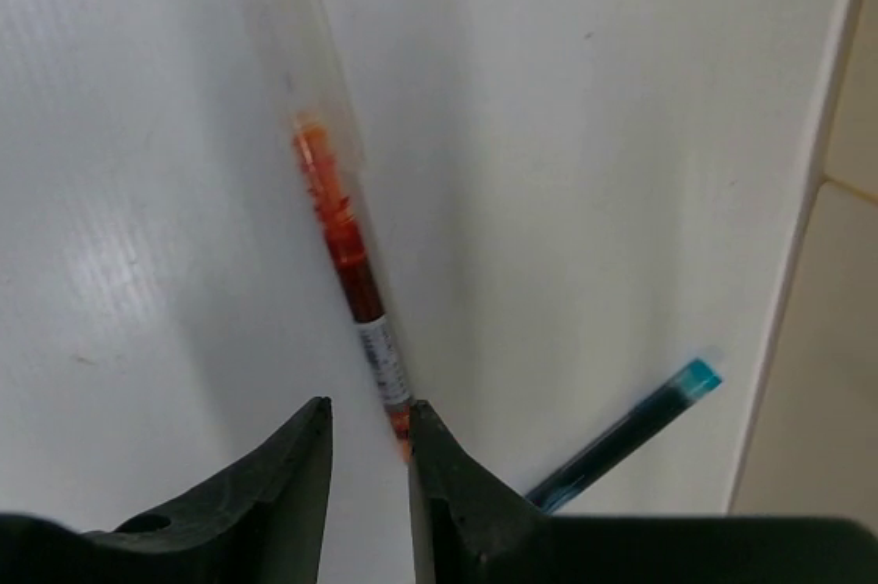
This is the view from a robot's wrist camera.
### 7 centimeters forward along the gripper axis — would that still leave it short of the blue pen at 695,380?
no

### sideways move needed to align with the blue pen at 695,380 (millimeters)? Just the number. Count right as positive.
+102

